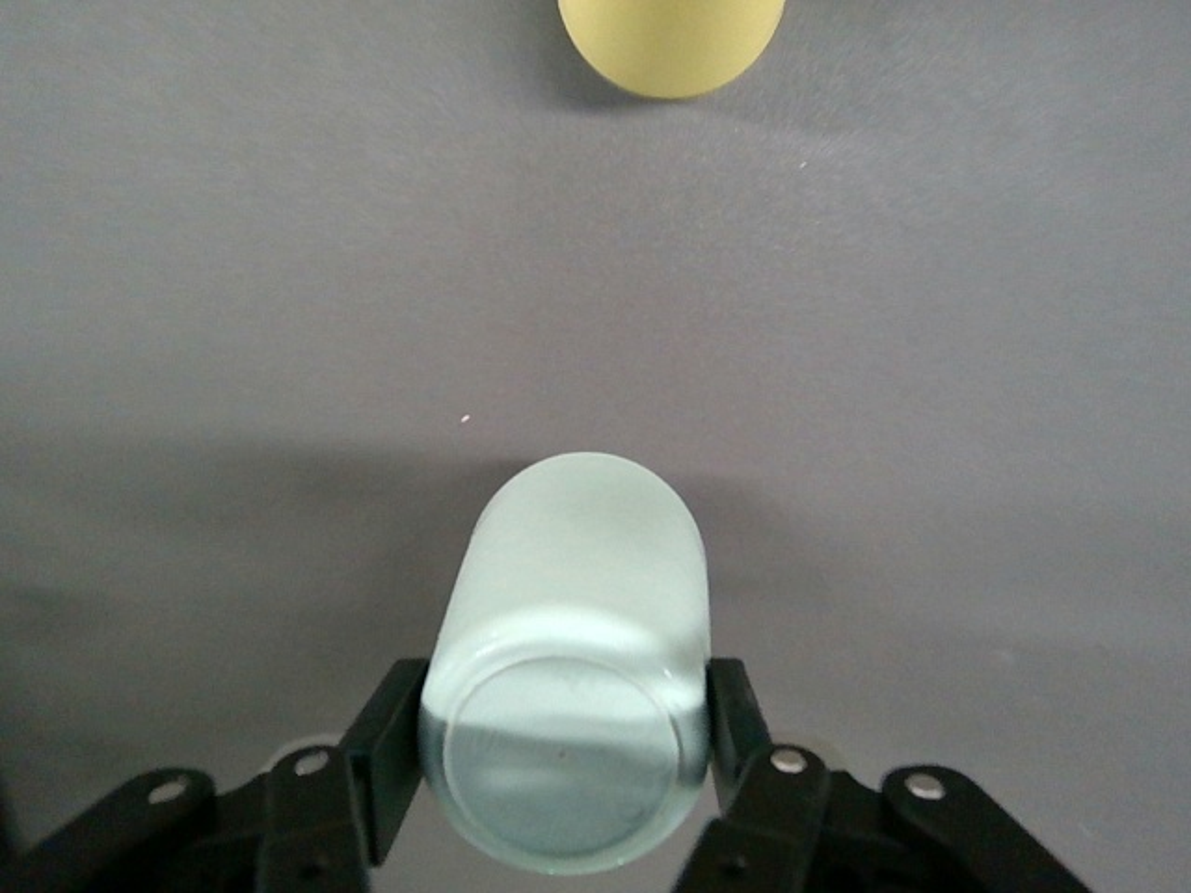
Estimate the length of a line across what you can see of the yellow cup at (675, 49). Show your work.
Physical span ≈ 6.0 cm
Opposite edges: (579, 49), (763, 49)
Span in pixels = 763 - 579 = 184 px
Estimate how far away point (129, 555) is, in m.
0.28
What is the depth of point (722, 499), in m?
0.27
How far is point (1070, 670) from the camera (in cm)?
28.0
